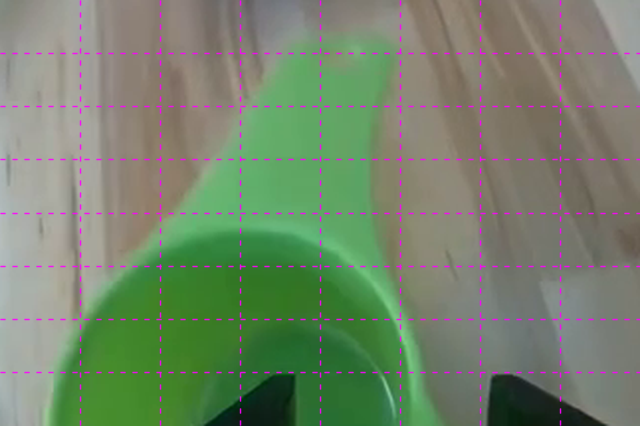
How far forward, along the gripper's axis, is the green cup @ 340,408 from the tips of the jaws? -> approx. 51 mm
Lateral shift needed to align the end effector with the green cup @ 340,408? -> 11 mm to the left
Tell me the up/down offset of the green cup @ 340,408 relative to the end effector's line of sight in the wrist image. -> 30 mm down
